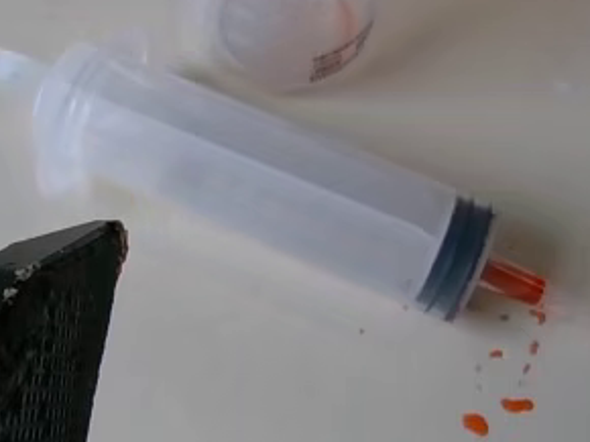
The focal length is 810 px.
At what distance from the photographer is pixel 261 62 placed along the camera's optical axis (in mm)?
260

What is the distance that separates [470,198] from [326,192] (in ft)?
0.18

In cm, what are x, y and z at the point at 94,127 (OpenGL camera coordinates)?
(-5.8, 2.7, -23.6)

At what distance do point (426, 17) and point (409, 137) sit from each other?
0.169 ft

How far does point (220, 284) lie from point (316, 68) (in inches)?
3.10

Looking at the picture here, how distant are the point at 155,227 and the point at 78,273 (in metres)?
0.16

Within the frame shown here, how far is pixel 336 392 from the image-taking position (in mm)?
225

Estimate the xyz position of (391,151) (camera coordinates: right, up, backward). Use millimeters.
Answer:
(30, 22, -258)

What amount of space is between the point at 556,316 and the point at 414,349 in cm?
4.4

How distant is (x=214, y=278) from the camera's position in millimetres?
237

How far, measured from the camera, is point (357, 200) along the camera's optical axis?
0.22m

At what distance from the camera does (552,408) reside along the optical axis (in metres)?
0.23

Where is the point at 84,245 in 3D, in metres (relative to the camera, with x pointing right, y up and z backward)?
(-0.023, -0.003, -0.090)

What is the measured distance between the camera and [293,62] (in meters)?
0.26

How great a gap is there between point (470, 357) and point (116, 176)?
0.12 metres

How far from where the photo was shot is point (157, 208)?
246 millimetres

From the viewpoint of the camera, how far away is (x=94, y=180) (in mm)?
250

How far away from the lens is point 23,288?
0.239ft
